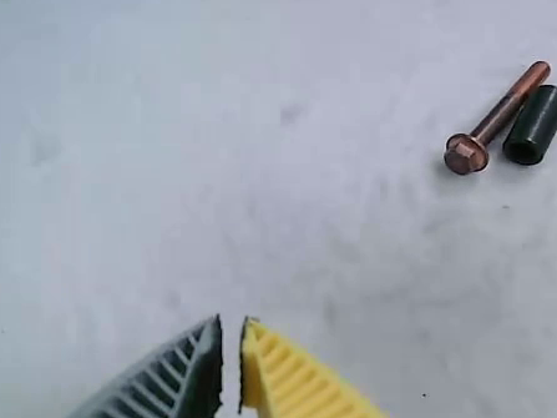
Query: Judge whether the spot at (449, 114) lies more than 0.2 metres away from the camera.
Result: yes
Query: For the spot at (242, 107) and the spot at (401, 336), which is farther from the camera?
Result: the spot at (242, 107)
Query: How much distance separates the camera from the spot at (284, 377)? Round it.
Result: roughly 0.11 metres
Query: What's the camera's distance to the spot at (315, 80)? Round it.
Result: roughly 0.31 metres
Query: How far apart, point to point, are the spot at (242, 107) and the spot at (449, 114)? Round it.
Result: roughly 0.11 metres
